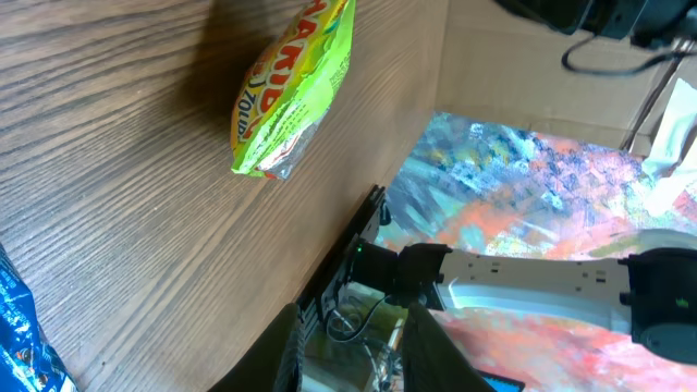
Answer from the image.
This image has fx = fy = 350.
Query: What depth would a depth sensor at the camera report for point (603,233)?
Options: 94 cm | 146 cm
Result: 94 cm
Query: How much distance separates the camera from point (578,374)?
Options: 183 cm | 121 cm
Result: 121 cm
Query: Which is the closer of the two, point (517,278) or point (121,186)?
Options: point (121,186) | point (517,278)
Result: point (121,186)
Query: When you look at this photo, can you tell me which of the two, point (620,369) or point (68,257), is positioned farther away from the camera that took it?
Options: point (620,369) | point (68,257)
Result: point (620,369)
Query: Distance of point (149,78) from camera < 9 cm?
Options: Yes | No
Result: No
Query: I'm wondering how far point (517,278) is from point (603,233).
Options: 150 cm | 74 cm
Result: 74 cm
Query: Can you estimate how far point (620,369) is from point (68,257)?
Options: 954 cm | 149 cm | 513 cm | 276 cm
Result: 149 cm
